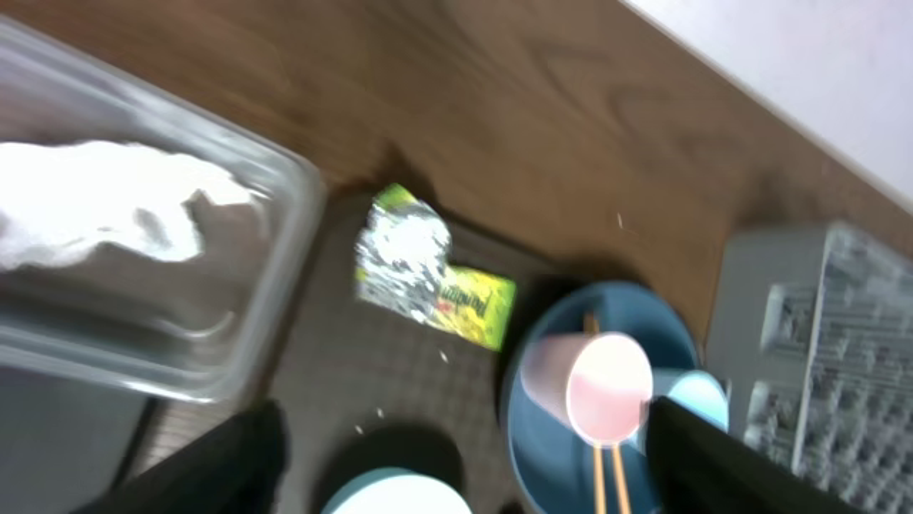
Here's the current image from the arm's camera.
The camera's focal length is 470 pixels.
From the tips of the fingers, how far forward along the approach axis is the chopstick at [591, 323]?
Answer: around 270 mm
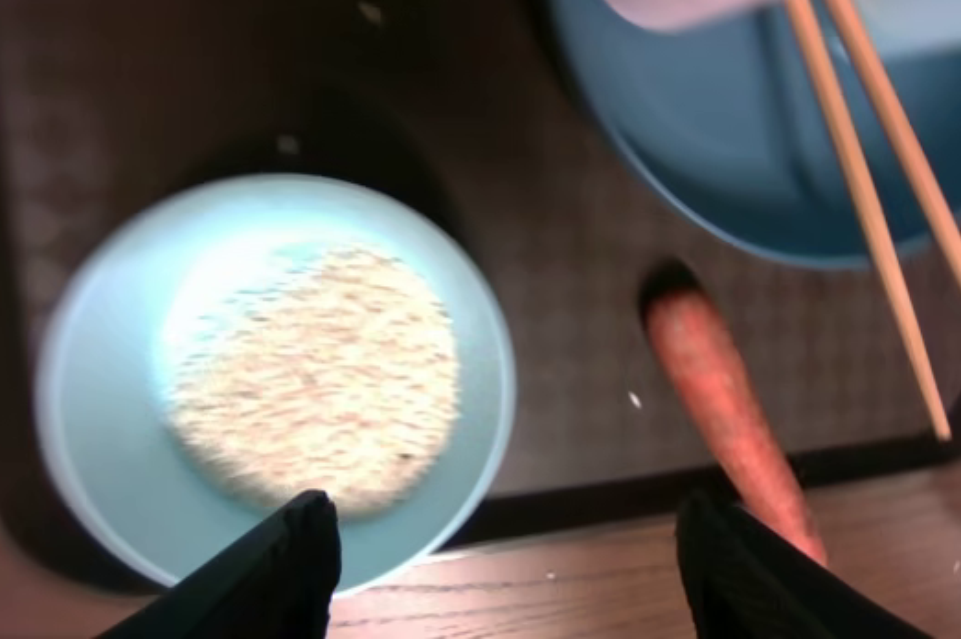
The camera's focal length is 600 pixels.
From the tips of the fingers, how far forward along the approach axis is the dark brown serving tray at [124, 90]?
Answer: around 122 mm
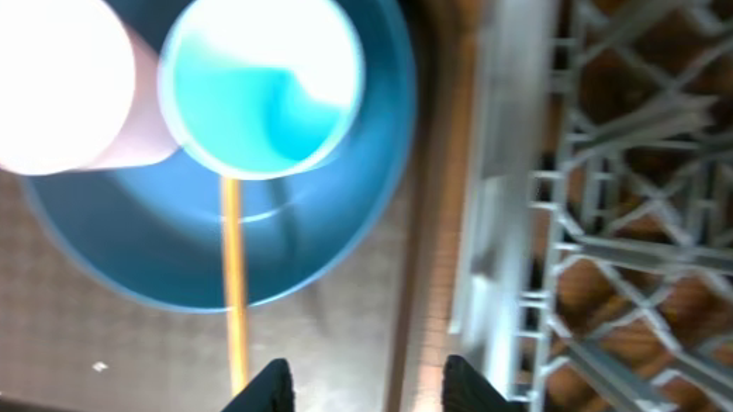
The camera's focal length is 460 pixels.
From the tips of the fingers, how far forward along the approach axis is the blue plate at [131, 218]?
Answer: around 167 mm
